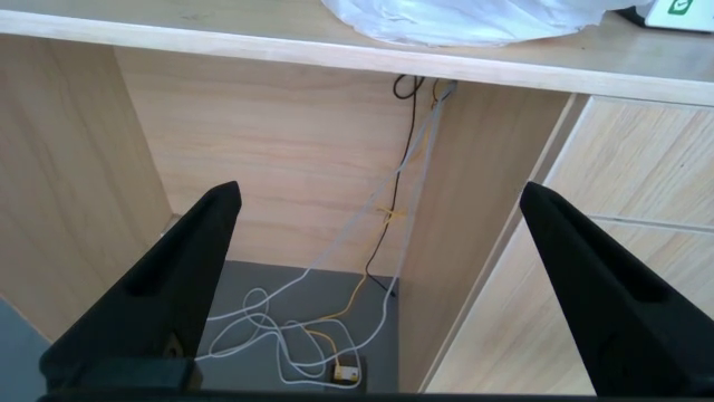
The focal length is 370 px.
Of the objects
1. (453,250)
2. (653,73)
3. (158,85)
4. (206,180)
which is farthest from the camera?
(206,180)

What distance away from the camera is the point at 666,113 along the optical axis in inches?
11.17

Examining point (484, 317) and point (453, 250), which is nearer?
point (484, 317)

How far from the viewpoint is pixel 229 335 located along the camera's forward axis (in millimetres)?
1109

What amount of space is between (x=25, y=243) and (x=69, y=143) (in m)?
0.206

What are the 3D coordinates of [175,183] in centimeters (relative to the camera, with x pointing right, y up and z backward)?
(-52.8, 6.3, -106.8)

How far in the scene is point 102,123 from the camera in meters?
0.809

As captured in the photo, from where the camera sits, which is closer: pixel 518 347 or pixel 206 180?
pixel 518 347

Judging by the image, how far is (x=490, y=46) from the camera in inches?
11.62

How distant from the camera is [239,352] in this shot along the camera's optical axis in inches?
42.39

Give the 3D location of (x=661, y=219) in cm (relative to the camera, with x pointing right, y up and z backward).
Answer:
(29.3, -1.4, -35.8)

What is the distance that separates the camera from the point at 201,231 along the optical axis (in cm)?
10.3

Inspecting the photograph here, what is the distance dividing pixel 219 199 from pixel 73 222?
2.775ft

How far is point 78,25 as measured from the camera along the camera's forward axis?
28.0 cm

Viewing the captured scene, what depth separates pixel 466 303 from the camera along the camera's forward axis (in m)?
0.542

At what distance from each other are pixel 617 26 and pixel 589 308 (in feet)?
1.363

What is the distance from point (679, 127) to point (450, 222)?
40.4cm

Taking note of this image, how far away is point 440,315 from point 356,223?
47.1 cm

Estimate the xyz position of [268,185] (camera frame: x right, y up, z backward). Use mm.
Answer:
(-253, 55, -1043)

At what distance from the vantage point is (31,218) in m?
0.671

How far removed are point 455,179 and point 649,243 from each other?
1.068ft

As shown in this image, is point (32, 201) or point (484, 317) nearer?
point (484, 317)

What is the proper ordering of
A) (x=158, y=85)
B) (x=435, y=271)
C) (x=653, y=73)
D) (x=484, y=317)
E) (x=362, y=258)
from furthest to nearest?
(x=362, y=258)
(x=158, y=85)
(x=435, y=271)
(x=484, y=317)
(x=653, y=73)
